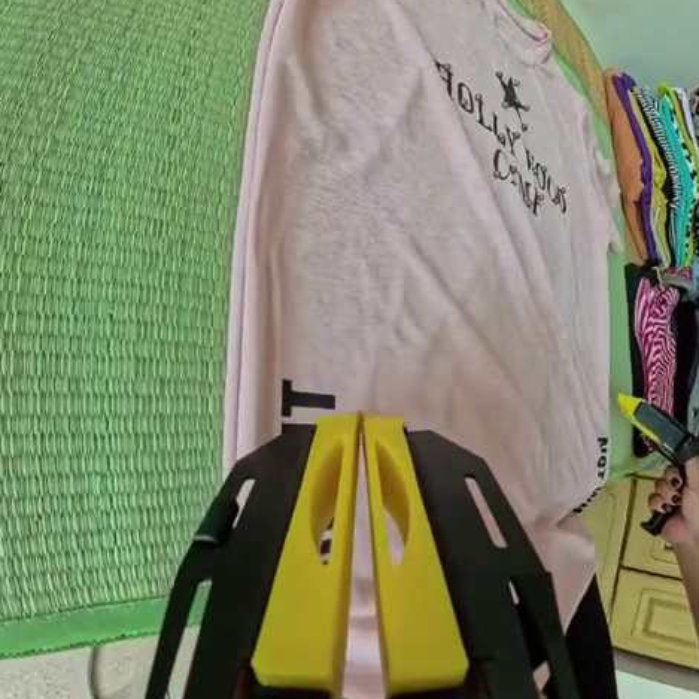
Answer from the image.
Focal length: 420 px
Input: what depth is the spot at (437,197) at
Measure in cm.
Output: 28.0 centimetres
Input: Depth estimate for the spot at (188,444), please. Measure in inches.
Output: 6.3 inches
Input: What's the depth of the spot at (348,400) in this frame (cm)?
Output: 21.2 centimetres
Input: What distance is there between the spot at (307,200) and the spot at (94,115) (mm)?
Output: 107 millimetres
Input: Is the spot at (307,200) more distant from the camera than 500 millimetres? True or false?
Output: false
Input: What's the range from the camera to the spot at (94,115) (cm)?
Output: 14.3 centimetres
